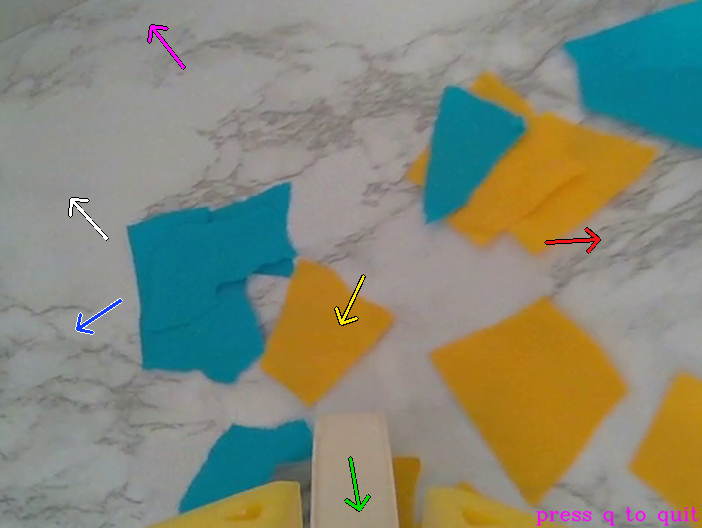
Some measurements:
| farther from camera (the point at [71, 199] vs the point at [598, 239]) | the point at [71, 199] |
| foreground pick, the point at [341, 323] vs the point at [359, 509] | the point at [359, 509] |
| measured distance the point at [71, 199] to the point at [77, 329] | 75 mm |
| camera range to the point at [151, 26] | 349 mm |
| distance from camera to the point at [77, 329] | 292 mm |
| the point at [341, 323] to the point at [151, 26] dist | 220 mm |
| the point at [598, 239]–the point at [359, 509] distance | 175 mm |
